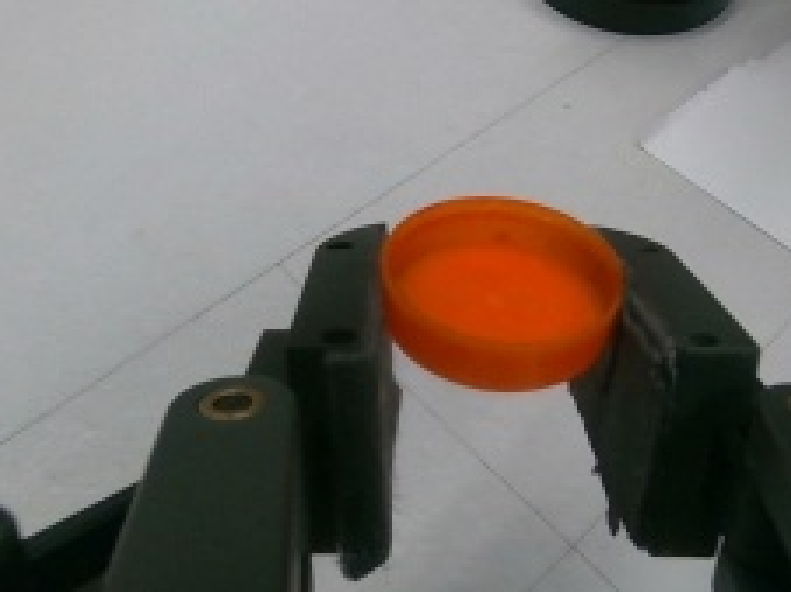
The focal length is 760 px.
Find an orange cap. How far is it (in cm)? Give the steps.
Position in the image: (502, 274)
Endpoints: (386, 294), (621, 294)
Size in pixels = 621 - 386 = 235 px
True size ≈ 3.1 cm
Distance from the camera = focal length · true size / size in pixels = 760 · 3.1 / 235 = 10.0 cm
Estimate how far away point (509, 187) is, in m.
0.195
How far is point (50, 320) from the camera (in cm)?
16.8
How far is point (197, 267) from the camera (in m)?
0.177
